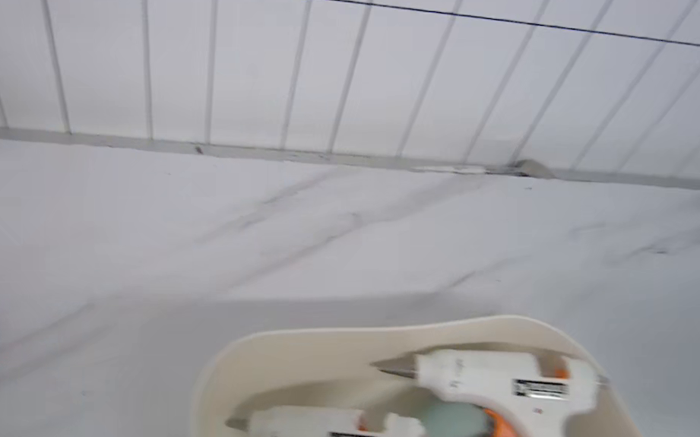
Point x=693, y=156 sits 67.4 cm from the camera.
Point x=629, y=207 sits 59.8 cm from the camera.
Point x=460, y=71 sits 51.0 cm from the camera.
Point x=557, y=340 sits 32.9 cm from the camera.
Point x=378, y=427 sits 32.8 cm from the camera.
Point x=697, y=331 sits 50.1 cm from the camera.
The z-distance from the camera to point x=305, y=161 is 50.6 cm.
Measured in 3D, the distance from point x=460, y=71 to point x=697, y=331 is 29.9 cm.
